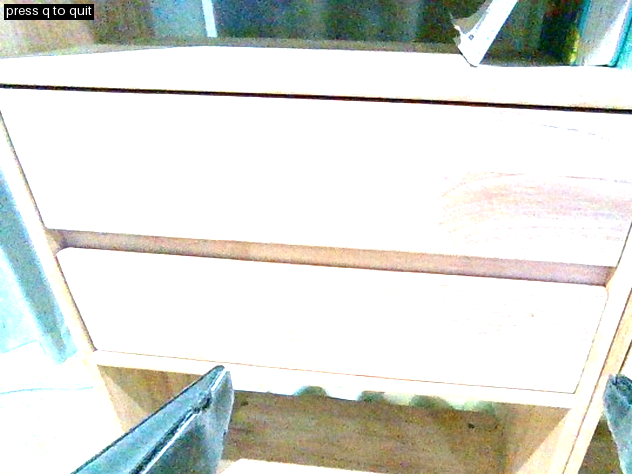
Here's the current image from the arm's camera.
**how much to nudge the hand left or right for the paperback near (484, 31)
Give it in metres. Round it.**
Right: 0.09 metres.

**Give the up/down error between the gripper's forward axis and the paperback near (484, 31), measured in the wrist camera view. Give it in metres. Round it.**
Up: 0.06 metres.

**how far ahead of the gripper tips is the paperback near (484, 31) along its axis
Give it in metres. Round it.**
0.38 metres.

